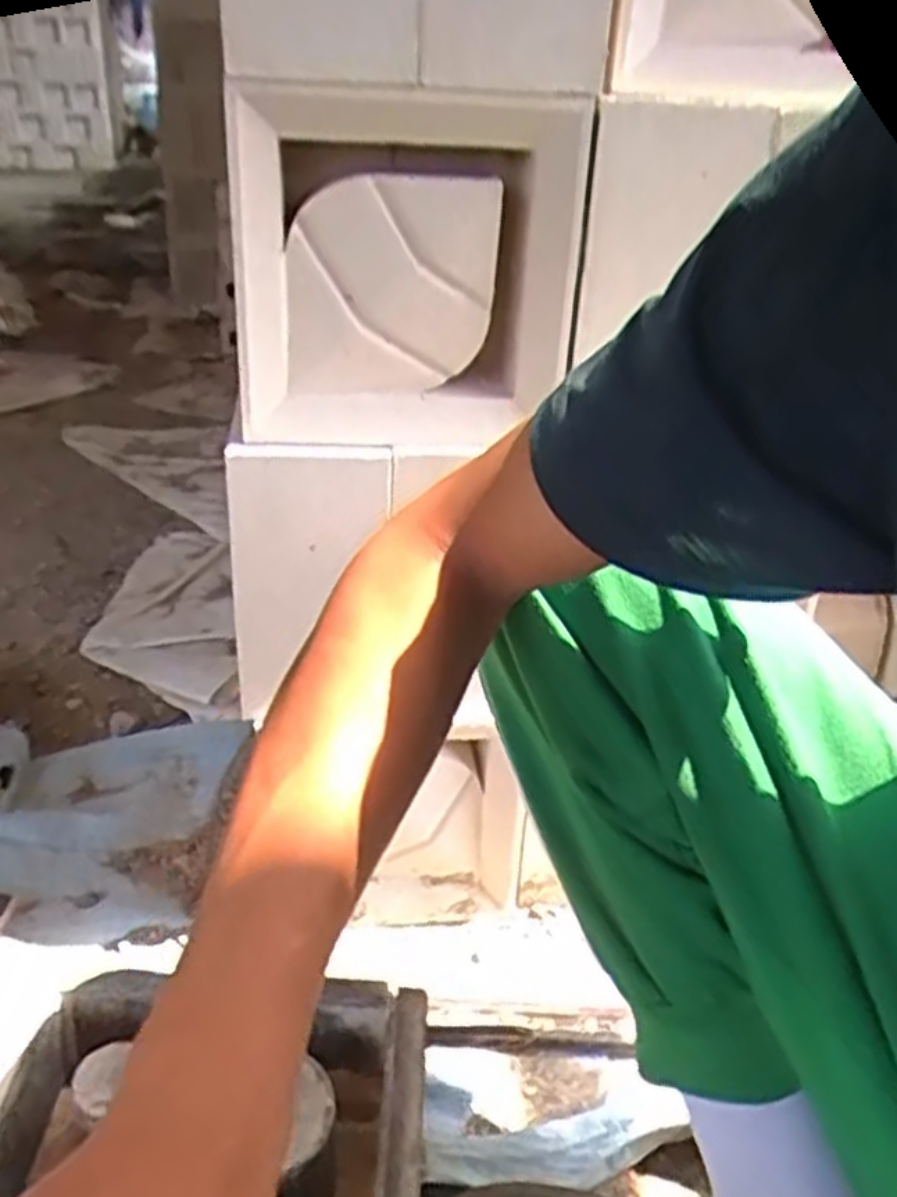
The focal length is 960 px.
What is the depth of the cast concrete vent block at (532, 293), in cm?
59.1
